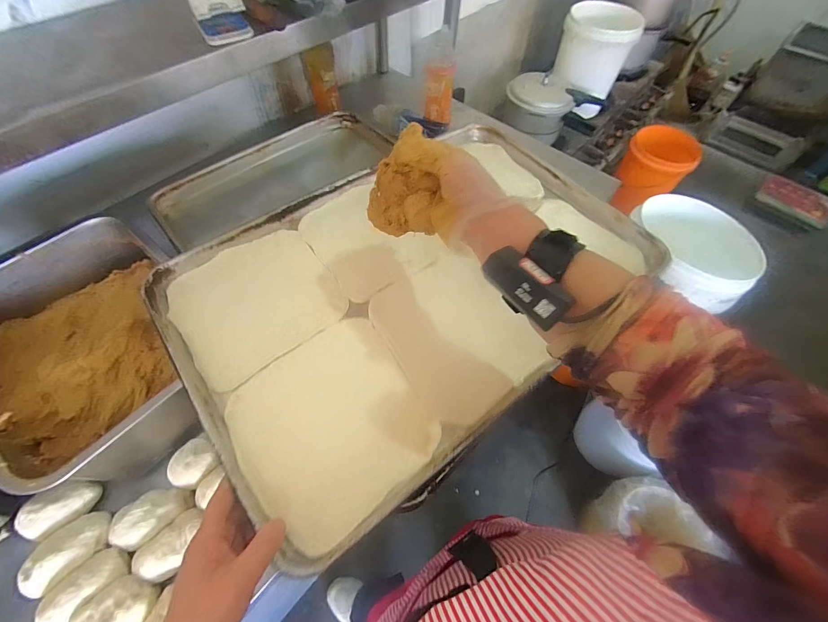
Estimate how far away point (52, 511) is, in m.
0.43
